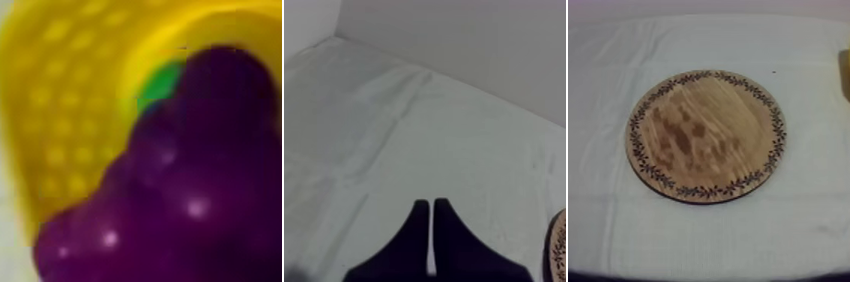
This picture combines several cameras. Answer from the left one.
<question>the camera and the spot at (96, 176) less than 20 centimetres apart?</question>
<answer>No.</answer>
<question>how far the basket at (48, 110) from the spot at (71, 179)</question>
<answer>34 millimetres.</answer>
